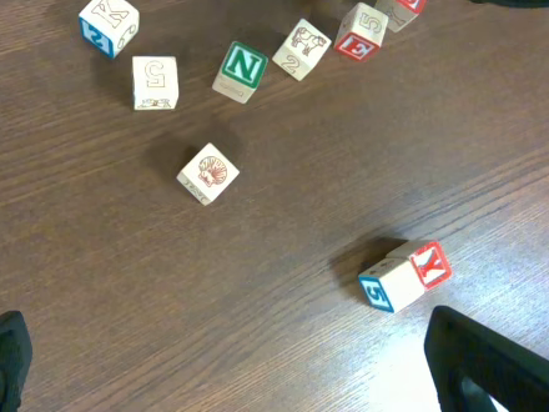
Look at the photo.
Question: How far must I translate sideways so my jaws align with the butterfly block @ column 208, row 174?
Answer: left 15 mm

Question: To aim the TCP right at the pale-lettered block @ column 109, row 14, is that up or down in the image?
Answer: up

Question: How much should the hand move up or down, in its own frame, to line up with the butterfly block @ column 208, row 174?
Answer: down 43 mm

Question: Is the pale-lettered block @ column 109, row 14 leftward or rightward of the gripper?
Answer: left

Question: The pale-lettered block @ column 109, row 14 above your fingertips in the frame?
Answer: yes

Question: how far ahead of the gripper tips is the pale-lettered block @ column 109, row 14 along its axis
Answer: 236 mm

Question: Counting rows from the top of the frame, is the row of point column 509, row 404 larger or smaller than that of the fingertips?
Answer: larger

